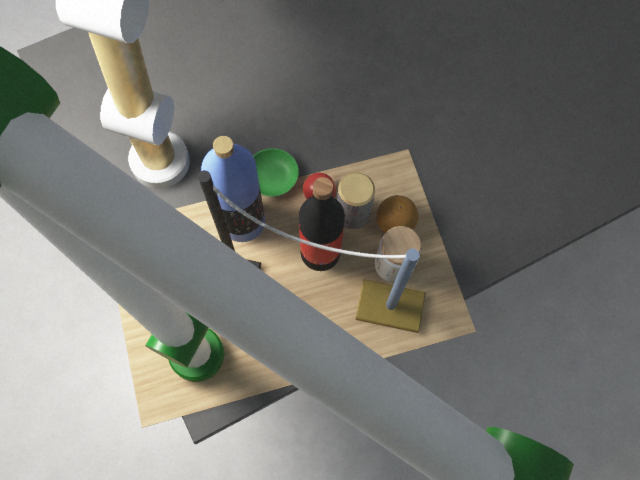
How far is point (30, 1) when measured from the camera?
7.785 ft

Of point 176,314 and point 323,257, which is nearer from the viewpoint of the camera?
point 176,314

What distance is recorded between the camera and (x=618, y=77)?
1441 millimetres

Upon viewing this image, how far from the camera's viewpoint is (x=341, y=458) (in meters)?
1.863

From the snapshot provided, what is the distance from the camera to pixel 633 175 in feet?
4.470

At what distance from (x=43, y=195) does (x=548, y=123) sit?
3.851 ft

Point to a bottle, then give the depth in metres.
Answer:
[321, 226], 1.090 metres

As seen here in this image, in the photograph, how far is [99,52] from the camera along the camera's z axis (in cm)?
100.3

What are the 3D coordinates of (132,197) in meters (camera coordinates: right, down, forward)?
(-0.127, -0.029, 0.462)

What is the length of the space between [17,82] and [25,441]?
168.7cm

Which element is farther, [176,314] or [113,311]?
[113,311]

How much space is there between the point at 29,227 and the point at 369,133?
1.225m

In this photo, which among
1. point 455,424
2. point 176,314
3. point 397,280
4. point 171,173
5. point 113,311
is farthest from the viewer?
point 113,311

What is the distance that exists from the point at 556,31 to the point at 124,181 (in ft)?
4.177

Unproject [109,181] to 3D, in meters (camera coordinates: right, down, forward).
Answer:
(-0.142, -0.039, 0.458)

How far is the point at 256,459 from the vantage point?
1.860 metres

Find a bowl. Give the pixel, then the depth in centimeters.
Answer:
(275, 171), 134.9 centimeters

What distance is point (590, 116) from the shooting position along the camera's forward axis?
1408 mm

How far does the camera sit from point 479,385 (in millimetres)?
1936
